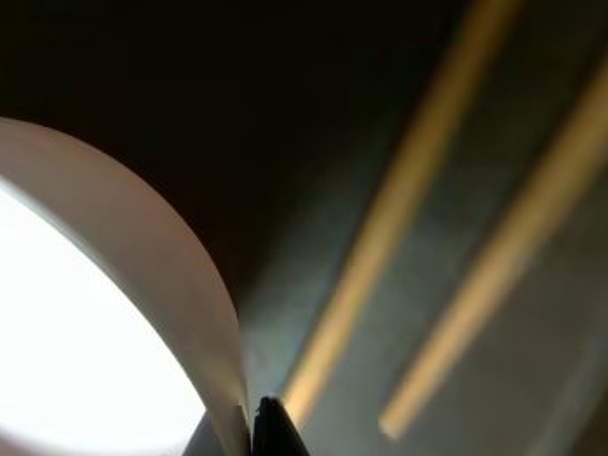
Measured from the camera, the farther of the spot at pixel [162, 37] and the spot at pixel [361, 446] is the spot at pixel [361, 446].
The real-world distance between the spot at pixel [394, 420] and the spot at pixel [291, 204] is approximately seven centimetres.
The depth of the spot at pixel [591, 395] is fifteen centimetres.
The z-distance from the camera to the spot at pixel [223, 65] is thirteen centimetres.
